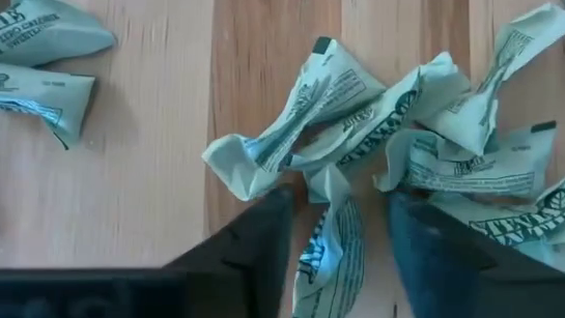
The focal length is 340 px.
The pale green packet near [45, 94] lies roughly 9.3 centimeters from the fingertips.
